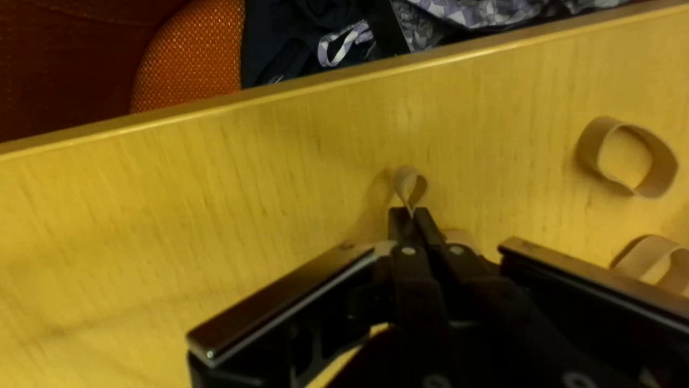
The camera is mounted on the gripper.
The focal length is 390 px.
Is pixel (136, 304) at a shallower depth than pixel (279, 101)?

Nope

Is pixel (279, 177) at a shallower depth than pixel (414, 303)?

Nope

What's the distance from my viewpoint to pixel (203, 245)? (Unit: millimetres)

185

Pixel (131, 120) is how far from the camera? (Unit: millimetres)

167

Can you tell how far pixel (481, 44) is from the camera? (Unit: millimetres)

168

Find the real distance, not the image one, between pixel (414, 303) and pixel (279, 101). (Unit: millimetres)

102

